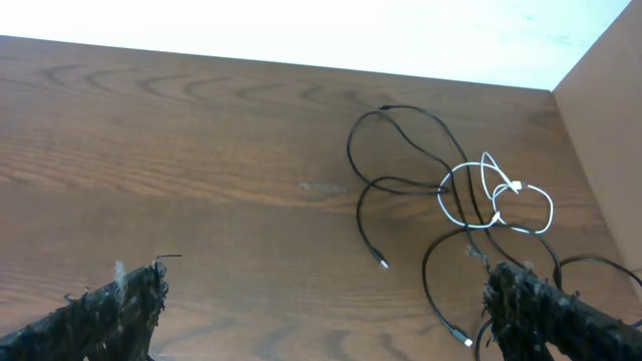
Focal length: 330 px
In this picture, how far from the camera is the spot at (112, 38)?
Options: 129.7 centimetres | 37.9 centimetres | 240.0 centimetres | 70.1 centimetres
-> 70.1 centimetres
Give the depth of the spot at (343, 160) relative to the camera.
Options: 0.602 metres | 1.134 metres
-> 0.602 metres
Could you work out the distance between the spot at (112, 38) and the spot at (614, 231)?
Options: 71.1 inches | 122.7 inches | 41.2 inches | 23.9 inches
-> 41.2 inches
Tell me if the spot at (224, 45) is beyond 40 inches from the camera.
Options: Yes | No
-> No
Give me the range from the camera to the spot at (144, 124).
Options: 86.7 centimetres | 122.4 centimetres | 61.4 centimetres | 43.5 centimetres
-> 61.4 centimetres
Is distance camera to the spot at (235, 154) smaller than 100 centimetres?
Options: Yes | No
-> Yes
